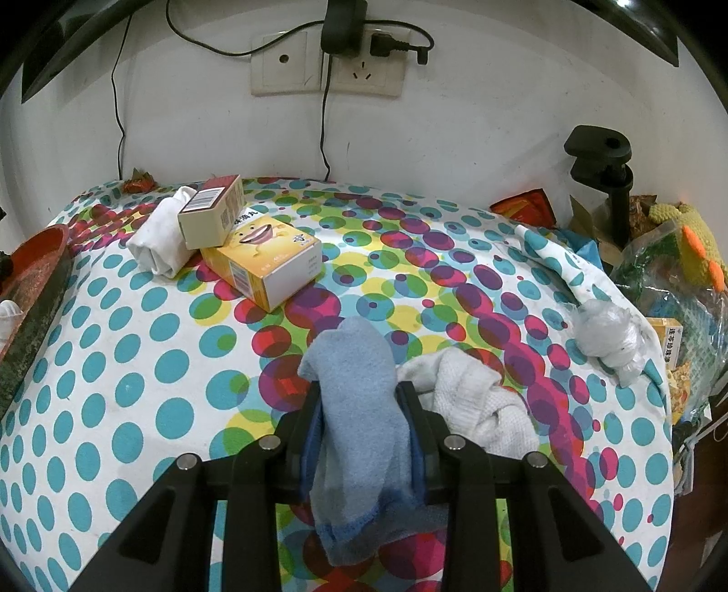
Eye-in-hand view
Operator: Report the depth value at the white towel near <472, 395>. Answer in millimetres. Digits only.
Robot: 102
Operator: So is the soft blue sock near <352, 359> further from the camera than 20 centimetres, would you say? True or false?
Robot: False
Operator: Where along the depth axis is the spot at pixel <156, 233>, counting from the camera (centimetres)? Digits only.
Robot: 16.0
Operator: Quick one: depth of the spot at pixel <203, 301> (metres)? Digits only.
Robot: 0.174
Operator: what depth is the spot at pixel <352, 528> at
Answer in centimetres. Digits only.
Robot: 7.2
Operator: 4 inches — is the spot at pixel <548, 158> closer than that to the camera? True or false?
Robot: False
